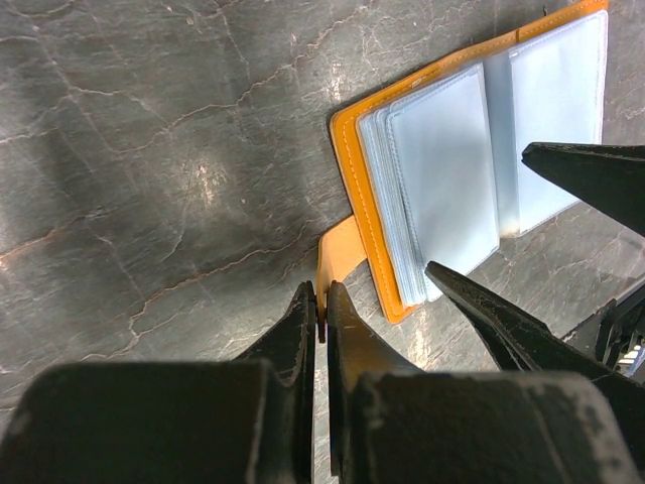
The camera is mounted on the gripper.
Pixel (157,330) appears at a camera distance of 12.9 cm.
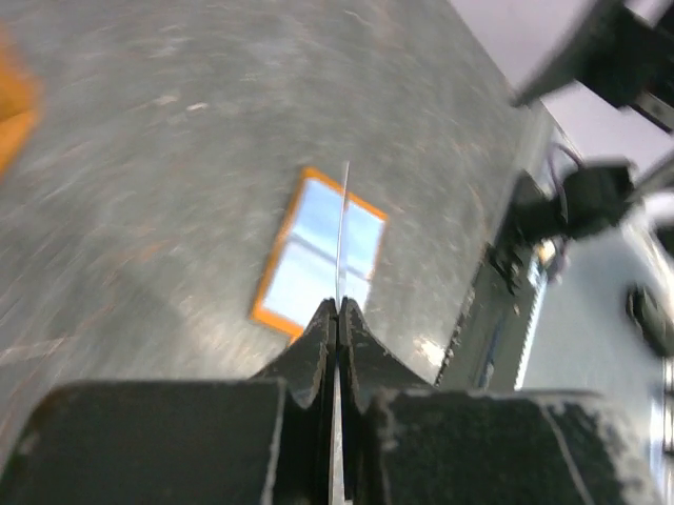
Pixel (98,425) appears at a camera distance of 3.1 cm.
